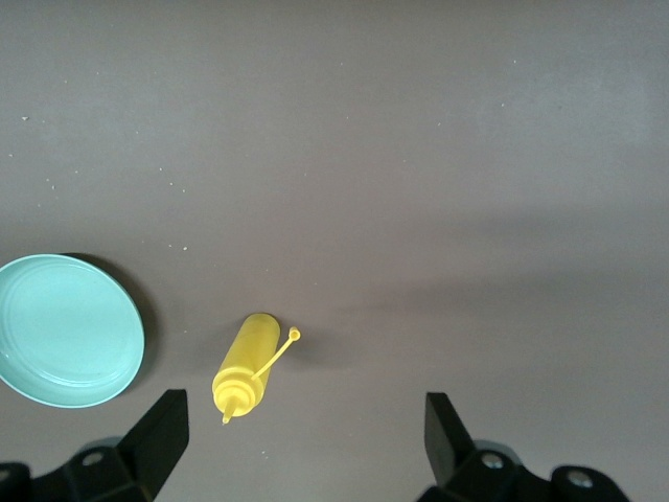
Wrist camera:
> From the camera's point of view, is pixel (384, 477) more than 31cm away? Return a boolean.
True
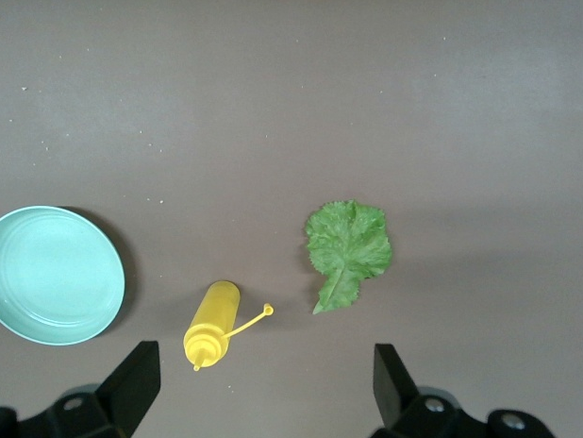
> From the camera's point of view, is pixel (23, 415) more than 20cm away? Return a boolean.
True
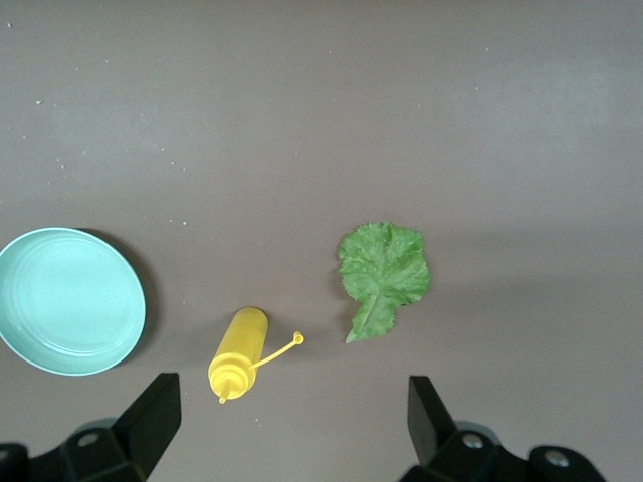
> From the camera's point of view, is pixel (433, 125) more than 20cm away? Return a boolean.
True
